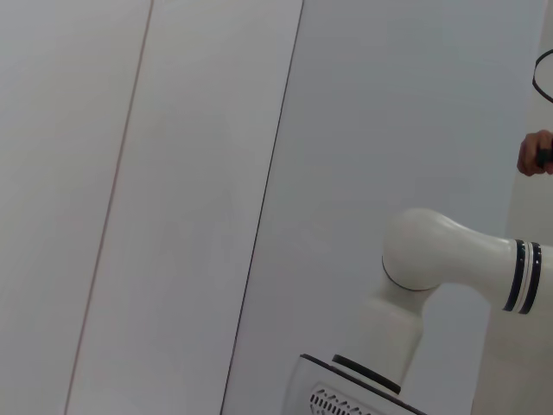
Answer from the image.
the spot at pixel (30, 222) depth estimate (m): 0.449
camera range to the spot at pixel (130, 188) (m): 0.558
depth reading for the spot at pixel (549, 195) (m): 1.614
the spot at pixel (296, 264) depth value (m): 0.833
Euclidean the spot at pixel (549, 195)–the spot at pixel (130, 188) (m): 1.451
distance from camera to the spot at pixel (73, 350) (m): 0.520
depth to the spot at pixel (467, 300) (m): 0.799
